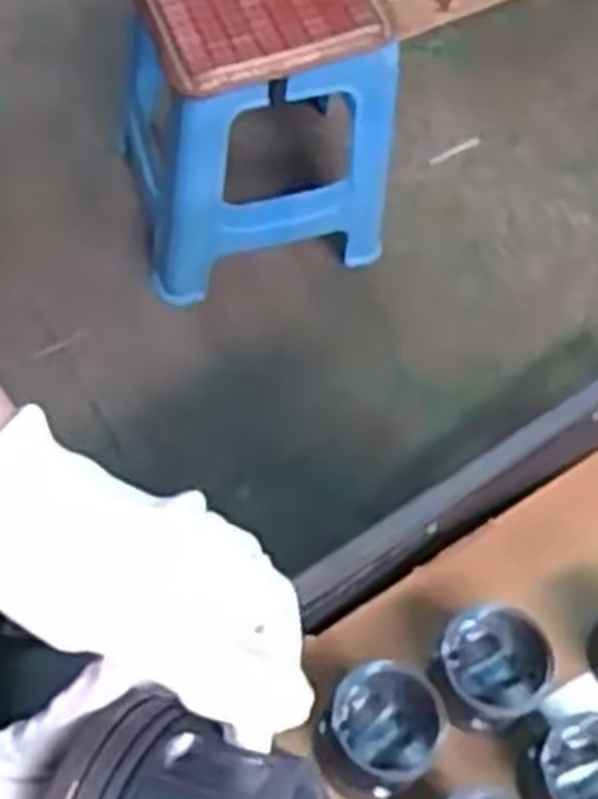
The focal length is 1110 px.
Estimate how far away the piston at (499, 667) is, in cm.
89.9
